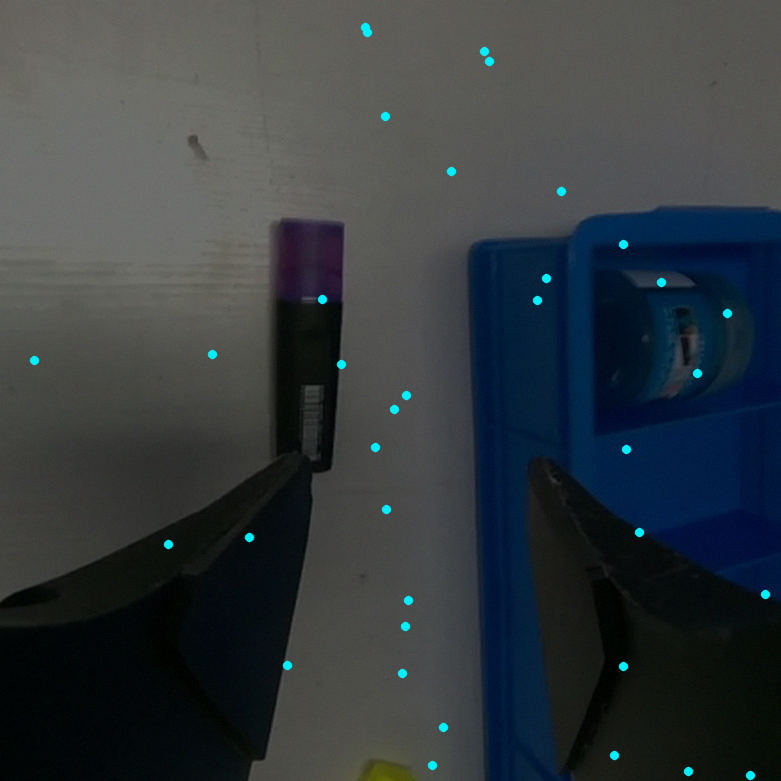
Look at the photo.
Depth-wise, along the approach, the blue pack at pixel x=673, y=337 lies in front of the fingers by 128 millimetres.
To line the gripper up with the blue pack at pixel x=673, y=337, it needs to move 104 millimetres right.
